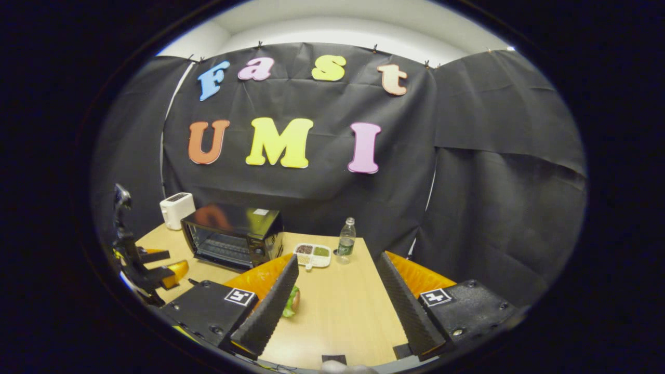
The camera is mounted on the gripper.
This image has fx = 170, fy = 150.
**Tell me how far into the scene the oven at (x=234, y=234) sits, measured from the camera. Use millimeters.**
Maybe 440 millimeters.

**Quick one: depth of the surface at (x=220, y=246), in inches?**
I'd say 20.6 inches.

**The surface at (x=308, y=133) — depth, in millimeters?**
Maybe 809 millimeters.

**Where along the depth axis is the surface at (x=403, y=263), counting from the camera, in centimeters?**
11.7 centimeters.

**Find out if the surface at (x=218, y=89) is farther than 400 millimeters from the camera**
yes

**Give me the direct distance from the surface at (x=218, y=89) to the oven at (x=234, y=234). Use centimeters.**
I get 101.4 centimeters.

